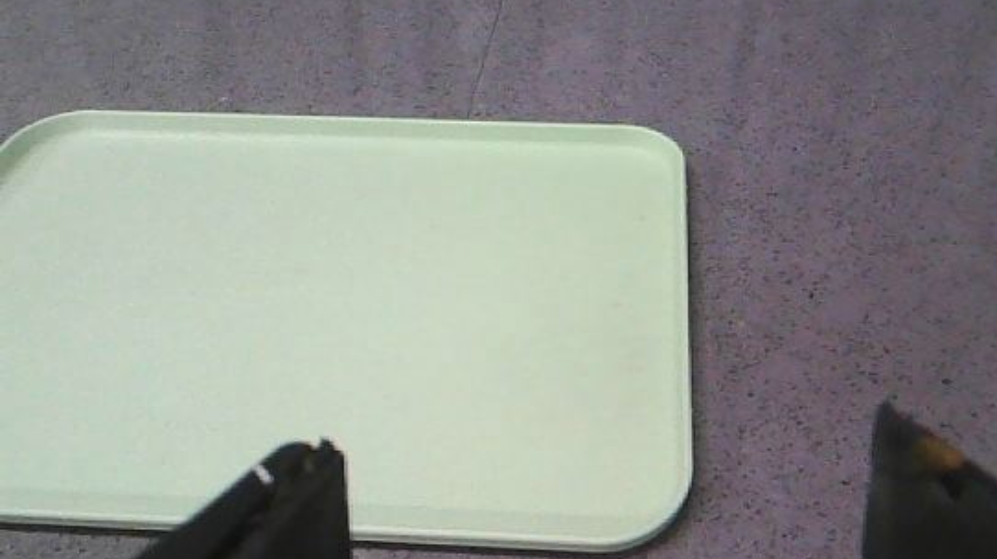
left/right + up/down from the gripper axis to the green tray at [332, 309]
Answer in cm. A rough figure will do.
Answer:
It's 12 centimetres to the left and 10 centimetres down.
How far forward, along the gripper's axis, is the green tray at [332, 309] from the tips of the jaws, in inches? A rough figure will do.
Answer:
Something like 11 inches.
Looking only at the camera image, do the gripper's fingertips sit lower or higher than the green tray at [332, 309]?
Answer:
The gripper's fingertips are lower in the camera image.
